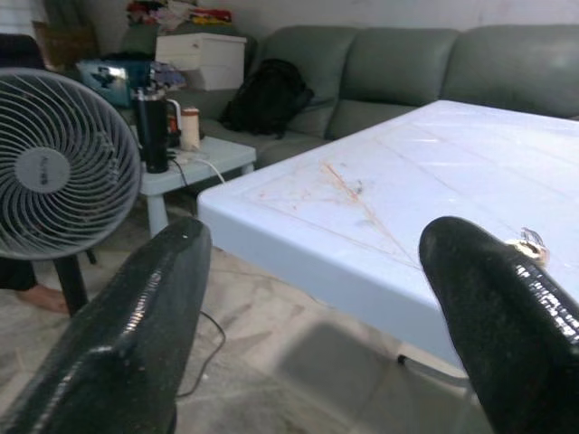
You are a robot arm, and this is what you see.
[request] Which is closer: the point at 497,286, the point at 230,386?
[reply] point at 497,286
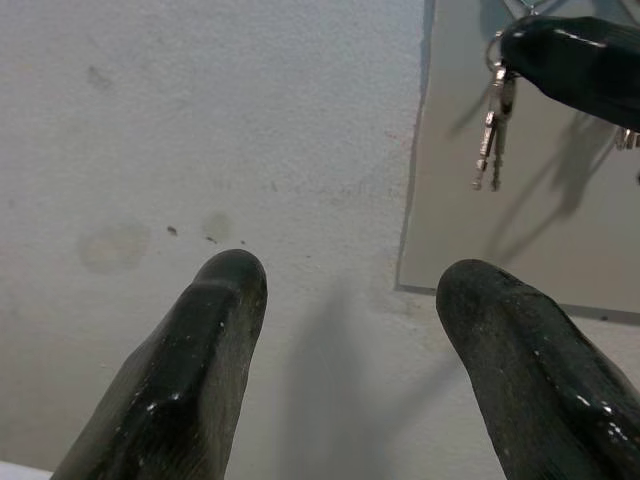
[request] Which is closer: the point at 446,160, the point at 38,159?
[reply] point at 446,160
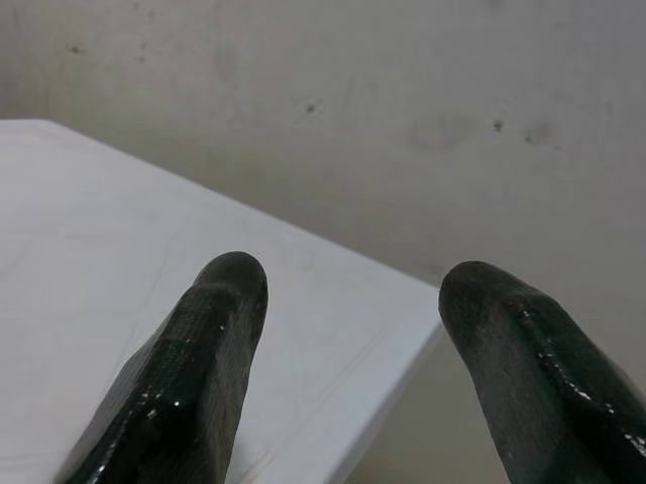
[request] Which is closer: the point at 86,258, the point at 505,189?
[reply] point at 86,258
